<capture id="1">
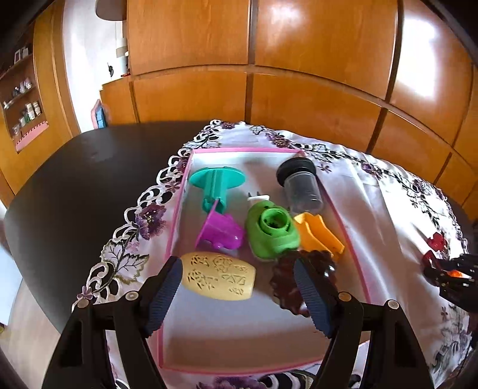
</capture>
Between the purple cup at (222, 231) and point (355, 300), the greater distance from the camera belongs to the purple cup at (222, 231).
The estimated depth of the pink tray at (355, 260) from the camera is 6.1 inches.
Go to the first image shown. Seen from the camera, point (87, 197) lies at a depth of 10.1 inches.
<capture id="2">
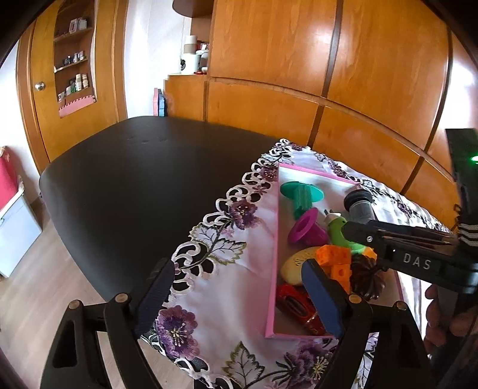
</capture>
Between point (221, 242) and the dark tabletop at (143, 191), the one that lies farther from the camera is the dark tabletop at (143, 191).
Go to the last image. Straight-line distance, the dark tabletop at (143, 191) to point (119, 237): 4.0 inches.
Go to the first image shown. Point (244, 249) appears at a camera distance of 7.6 inches.
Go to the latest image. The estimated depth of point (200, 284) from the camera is 7.5 inches.
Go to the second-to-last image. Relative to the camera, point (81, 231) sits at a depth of 8.1 inches.
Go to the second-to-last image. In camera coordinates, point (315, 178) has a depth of 8.7 inches.
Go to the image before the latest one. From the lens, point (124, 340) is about 1.7 inches away.
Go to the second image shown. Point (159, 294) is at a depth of 3.3 inches.
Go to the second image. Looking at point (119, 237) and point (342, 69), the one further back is point (342, 69).
